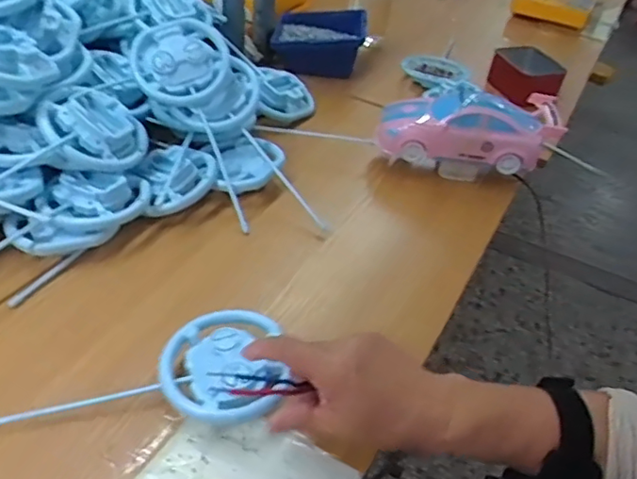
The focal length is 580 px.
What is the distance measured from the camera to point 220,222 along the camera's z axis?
0.615 metres

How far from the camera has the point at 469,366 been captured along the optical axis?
4.743 ft

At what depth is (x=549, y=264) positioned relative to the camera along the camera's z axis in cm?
163.5

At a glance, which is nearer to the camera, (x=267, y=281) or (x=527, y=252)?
(x=267, y=281)

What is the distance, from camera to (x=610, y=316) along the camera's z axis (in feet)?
5.100

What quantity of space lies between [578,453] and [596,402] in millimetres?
37

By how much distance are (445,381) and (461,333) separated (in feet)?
3.803

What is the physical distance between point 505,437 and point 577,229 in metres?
1.673

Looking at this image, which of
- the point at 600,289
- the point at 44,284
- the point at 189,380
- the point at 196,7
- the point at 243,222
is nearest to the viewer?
the point at 189,380

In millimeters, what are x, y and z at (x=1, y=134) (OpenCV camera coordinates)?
(-303, -100, 551)

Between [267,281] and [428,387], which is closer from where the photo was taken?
[428,387]

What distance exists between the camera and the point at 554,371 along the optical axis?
1447mm

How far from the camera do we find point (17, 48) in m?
0.525

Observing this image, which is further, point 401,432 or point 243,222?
point 243,222

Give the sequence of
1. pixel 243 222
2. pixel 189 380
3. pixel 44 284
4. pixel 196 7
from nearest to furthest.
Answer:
pixel 189 380 < pixel 44 284 < pixel 243 222 < pixel 196 7

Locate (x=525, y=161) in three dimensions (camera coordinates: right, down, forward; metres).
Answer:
(0.237, -0.089, 0.662)

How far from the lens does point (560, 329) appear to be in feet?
4.975

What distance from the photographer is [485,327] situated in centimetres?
152.2

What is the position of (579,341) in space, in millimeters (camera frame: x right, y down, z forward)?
(678, 266, 1501)

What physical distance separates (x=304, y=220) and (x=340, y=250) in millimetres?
55

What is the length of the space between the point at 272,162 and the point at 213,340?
0.248 meters

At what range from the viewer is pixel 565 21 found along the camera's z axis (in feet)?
3.134

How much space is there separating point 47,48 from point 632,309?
154.3 centimetres
